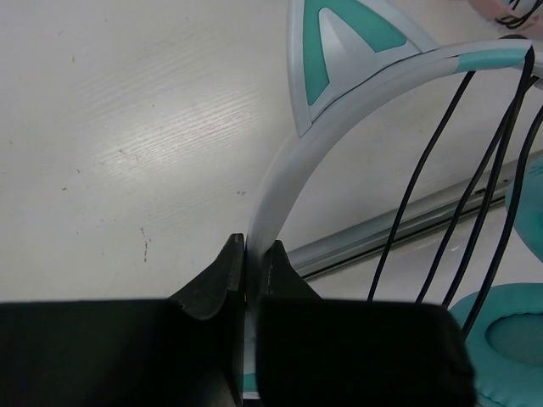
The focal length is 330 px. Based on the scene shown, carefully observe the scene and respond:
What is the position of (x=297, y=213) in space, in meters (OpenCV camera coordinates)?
(0.028, 0.007, 0.368)

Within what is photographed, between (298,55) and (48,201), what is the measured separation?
0.353 meters

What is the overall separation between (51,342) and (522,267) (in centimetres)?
47.7

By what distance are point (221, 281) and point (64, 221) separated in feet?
1.120

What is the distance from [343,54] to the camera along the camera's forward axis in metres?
0.106

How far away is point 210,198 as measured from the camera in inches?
14.21

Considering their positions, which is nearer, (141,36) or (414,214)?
(141,36)

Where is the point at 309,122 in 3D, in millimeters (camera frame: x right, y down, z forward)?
(13, -28, 111)

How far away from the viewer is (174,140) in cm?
34.5

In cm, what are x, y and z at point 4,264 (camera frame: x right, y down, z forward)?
(-29.8, 6.5, 36.7)

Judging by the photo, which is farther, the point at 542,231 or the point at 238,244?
the point at 542,231

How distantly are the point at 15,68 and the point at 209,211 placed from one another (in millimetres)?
235

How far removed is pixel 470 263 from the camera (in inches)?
15.09

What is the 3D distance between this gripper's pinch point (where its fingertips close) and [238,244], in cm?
2.3

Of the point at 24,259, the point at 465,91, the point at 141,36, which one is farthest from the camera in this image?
the point at 24,259

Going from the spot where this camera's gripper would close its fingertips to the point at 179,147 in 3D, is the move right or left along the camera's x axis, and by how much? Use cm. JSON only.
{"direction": "left", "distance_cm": 9.0}

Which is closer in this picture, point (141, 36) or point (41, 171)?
point (141, 36)

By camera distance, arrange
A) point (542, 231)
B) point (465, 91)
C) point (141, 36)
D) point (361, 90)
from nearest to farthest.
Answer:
point (361, 90) → point (542, 231) → point (141, 36) → point (465, 91)

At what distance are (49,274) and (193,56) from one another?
0.287 metres

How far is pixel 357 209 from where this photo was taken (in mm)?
370

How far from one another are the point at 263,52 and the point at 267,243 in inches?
10.42

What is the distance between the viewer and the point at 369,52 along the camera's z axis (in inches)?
4.18

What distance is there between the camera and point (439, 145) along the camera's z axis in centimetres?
35.7

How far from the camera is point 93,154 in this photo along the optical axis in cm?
34.5

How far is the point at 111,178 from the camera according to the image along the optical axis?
351 mm

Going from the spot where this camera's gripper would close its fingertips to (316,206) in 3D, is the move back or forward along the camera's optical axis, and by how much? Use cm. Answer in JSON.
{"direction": "forward", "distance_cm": 21.8}

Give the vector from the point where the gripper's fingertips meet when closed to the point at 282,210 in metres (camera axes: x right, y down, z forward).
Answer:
(0.010, -0.015, -0.031)
